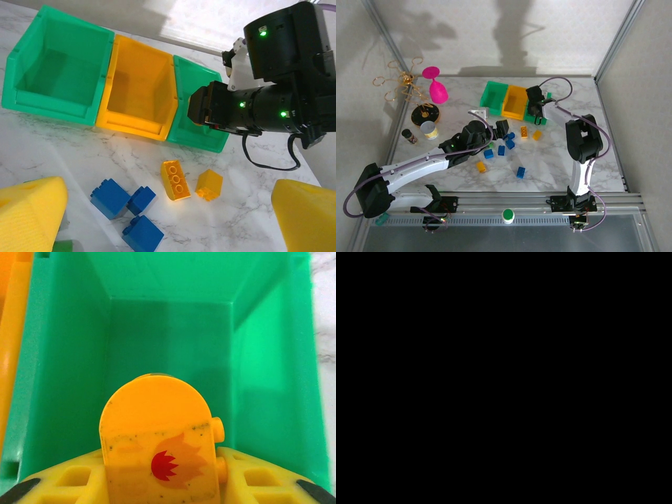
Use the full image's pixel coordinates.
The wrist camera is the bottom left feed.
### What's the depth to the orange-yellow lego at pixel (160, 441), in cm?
It's 7.0 centimetres away.

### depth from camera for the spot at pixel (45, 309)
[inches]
It's roughly 3.5 inches from the lens.

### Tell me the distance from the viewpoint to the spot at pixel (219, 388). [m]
About 0.154 metres from the camera.

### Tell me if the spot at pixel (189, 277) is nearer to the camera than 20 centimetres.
Yes.

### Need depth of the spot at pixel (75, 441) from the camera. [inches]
Looks like 4.5 inches.

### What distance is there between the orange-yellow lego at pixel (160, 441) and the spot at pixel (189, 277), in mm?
Close to 118 millimetres.

